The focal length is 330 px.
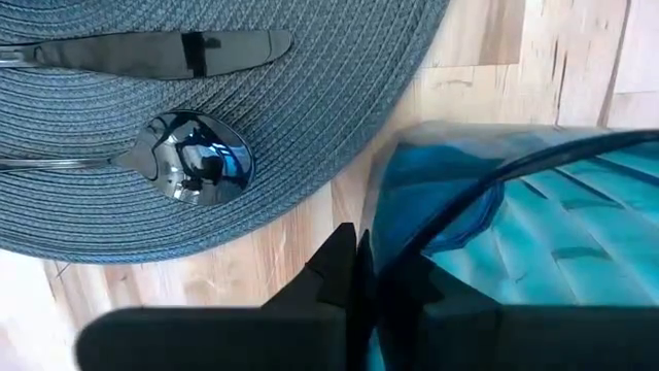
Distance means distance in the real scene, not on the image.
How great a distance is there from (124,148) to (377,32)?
12.8cm

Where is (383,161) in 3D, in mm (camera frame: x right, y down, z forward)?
(27, -12, 160)

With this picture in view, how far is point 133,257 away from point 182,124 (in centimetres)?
8.1

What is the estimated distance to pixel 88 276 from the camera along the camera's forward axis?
18.2cm

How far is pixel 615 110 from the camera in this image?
0.489 feet

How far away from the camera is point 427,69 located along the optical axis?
0.147 meters

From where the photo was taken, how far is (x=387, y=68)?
5.75 inches

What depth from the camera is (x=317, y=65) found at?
0.147m

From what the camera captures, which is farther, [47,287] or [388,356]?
[47,287]

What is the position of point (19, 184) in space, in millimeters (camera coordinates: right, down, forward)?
(-153, -1, 165)

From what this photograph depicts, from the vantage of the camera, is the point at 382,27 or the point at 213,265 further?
the point at 213,265

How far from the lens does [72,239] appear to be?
0.173m

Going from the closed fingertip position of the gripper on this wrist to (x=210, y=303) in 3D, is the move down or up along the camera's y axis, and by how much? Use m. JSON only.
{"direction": "down", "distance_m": 0.047}

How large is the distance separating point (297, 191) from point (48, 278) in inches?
5.86

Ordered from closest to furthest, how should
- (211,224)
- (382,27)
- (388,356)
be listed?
(388,356) → (382,27) → (211,224)

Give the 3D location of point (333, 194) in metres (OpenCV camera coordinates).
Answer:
(0.003, 0.004, 0.165)

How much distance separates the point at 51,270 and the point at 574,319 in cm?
23.1

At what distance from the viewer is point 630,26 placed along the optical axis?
0.457 ft

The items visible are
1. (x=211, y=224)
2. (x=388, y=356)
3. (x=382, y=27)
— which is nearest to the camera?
(x=388, y=356)

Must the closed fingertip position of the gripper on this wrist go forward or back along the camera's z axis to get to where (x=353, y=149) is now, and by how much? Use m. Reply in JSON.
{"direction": "forward", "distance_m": 0.048}

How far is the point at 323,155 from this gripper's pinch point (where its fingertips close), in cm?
6.0

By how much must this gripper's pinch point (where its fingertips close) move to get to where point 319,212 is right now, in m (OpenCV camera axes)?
(-0.014, -0.005, 0.059)

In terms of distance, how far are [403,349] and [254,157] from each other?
11.2cm

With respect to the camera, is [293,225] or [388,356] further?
[293,225]

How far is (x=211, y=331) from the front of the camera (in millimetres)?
34

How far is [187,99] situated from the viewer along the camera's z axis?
5.99 inches

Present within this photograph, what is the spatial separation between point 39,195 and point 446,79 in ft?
0.673
